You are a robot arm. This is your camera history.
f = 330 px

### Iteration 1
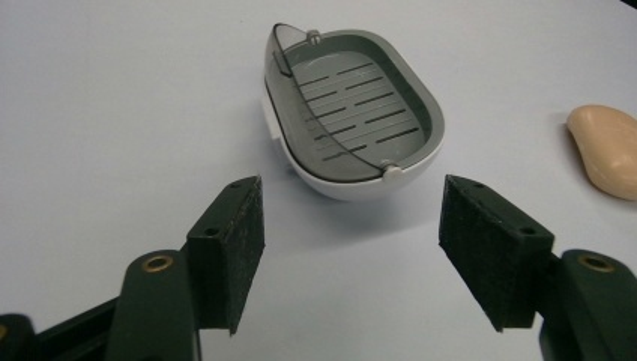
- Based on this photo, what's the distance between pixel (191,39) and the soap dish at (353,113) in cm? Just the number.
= 17.8
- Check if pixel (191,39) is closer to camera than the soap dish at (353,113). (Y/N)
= N
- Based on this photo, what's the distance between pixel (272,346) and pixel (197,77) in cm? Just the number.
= 20.3

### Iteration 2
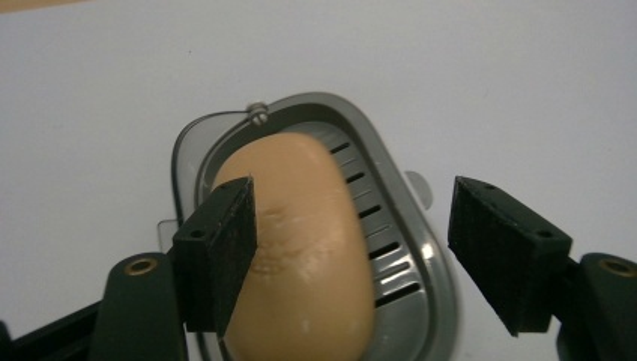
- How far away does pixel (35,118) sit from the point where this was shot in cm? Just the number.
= 20.4
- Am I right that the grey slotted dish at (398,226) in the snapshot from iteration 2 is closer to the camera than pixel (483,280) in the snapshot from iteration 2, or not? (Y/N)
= N
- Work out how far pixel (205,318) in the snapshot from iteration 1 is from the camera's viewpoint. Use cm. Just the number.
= 7.2
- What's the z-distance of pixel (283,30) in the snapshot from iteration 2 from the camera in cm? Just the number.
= 24.9
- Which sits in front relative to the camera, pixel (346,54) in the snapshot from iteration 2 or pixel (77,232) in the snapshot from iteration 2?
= pixel (77,232) in the snapshot from iteration 2
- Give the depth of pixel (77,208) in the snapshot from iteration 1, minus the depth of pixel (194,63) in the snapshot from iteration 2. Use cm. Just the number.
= -5.7
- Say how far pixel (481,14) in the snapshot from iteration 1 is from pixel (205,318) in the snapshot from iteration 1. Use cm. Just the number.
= 46.9
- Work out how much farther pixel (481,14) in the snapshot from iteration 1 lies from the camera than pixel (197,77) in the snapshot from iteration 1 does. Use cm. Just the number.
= 15.0
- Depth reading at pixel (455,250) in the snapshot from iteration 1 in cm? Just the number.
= 9.4
